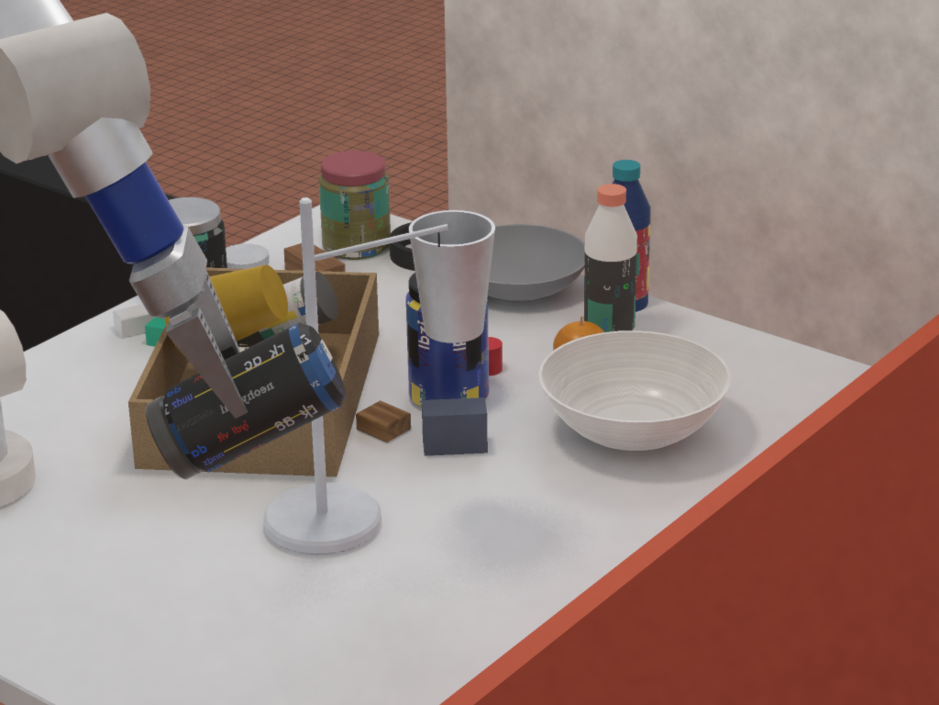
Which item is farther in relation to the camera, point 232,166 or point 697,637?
point 232,166

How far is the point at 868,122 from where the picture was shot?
2451 mm

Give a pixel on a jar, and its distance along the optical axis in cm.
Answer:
(354,202), 249.2 cm

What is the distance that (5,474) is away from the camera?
2047 millimetres

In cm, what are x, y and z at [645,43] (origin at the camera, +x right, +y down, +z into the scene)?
(21.1, -37.1, 260.5)

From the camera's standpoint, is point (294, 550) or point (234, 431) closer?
point (234, 431)

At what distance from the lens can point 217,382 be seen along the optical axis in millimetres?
1544

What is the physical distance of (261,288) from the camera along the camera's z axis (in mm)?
2157

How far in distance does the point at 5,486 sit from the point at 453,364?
455mm

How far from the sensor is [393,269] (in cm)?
250.9

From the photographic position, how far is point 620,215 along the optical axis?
226.9cm

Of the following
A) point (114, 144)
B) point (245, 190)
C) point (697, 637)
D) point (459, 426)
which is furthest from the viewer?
point (245, 190)

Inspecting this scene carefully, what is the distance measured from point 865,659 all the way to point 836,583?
0.151 meters

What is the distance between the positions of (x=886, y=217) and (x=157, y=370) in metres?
0.869

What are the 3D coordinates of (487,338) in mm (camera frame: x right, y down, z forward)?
(18, -14, 2195)

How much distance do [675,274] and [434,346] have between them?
2.055 ft

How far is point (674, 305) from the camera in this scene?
2417 millimetres

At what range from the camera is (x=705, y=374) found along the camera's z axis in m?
2.187
